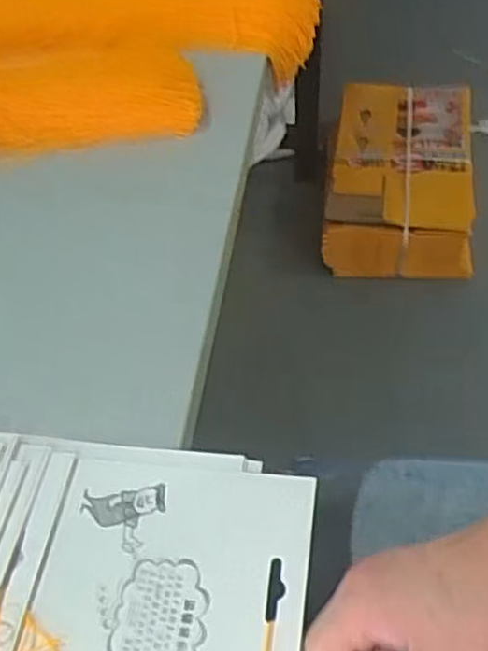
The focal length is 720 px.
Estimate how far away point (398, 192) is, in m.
1.365
